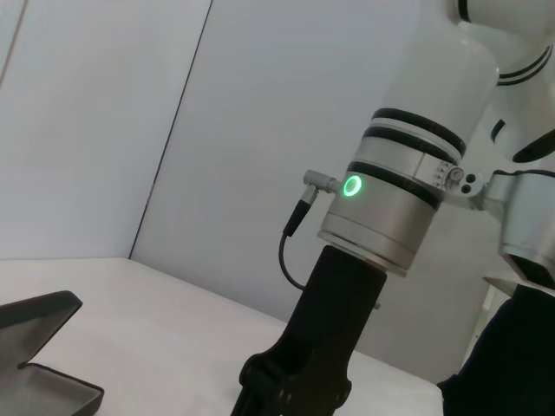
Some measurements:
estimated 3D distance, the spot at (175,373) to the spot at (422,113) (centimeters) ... 36
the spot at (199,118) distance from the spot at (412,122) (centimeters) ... 69
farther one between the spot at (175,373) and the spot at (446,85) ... spot at (175,373)
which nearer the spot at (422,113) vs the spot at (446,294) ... spot at (422,113)
